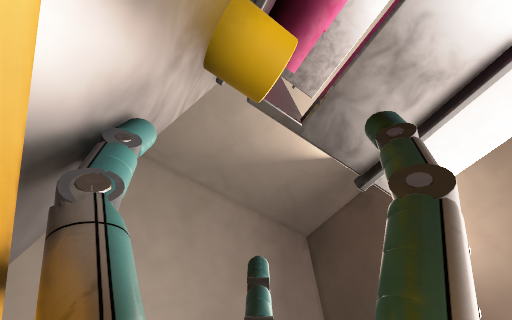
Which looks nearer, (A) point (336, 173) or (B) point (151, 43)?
(B) point (151, 43)

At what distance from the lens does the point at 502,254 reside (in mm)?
1409

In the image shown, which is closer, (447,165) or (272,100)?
(272,100)

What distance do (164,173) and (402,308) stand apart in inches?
111.60

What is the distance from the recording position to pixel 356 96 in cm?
34.5

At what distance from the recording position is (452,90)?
33.5cm

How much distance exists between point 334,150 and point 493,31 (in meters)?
0.278

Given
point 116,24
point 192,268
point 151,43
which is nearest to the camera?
point 116,24

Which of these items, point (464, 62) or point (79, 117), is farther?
point (464, 62)

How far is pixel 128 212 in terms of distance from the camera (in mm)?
1958

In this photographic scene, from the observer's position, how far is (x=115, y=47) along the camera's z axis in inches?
2.66

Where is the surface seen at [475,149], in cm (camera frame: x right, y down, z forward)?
(43.2, -2.1, 38.9)

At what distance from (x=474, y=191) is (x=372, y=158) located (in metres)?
2.130

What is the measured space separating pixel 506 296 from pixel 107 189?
2293 mm

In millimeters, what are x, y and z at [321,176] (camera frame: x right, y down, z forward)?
(884, 223, 2666)

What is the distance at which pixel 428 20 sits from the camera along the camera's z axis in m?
0.287

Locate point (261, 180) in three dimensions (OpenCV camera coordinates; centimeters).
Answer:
(7.6, 28.3, 273.1)

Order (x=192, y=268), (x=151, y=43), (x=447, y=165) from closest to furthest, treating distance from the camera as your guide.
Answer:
(x=151, y=43) → (x=447, y=165) → (x=192, y=268)

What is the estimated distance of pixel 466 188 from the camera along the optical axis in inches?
69.79

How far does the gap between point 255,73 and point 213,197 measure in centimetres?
271.4

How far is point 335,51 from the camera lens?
124.4 centimetres

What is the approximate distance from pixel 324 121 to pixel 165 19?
328 millimetres

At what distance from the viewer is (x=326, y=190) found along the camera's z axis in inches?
109.62
